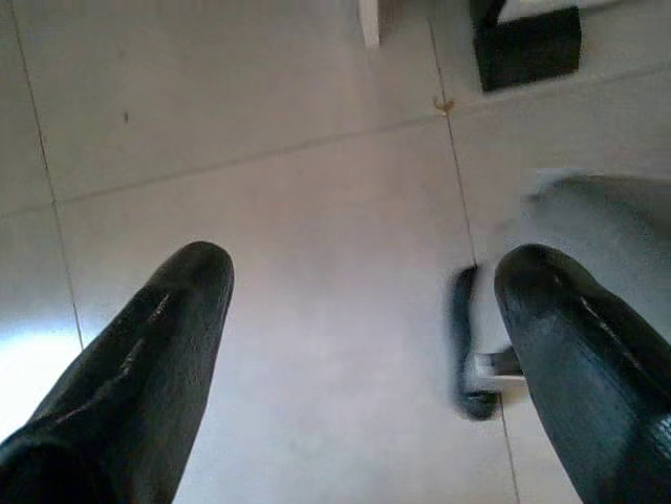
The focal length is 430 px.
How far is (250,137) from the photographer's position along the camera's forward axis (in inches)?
23.43

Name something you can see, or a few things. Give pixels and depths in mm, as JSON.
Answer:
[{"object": "pale tiled floor", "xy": [263, 201], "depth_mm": 596}]

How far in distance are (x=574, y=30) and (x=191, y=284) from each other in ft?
1.928

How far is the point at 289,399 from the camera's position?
0.607 meters

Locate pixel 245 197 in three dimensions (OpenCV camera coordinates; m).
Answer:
(-0.130, -0.074, 0.600)

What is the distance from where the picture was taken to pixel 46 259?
25.62 inches

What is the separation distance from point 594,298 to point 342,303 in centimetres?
52.4

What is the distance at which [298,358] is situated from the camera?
60.3 cm

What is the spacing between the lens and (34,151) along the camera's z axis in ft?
2.126

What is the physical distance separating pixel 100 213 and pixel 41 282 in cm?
14.7

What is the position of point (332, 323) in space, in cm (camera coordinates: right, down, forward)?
(-0.8, 10.1, 59.5)

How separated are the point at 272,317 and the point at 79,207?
0.338 meters

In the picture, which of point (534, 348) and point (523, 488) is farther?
point (523, 488)

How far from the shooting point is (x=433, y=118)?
0.568m

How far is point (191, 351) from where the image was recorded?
0.241ft

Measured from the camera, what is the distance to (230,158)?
1.971 feet

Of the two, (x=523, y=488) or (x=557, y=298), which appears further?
(x=523, y=488)
